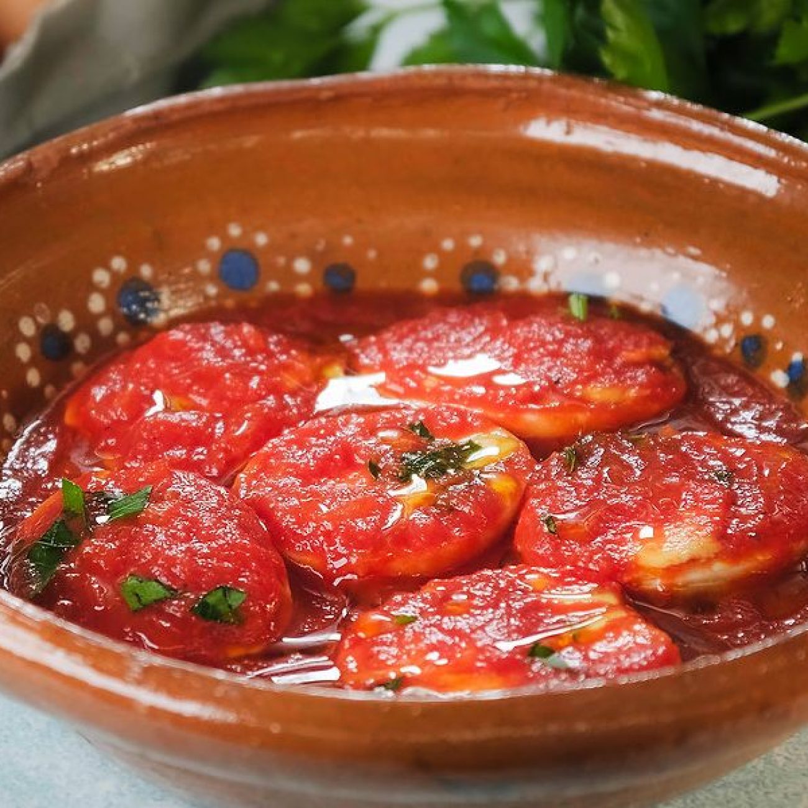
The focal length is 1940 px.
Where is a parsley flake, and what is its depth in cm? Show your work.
Position in the image: (436, 460)
Endpoints: (398, 472), (482, 447)
Apparent size = √((482 - 398)² + (472 - 447)²) = 88 px
Real size ≈ 1.7 cm
Depth = focal length · real size / apparent size = 1940 · 1.7 / 88 = 37.5 cm
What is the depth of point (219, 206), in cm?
45.5
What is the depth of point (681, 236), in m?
0.44
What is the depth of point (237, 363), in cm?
41.7
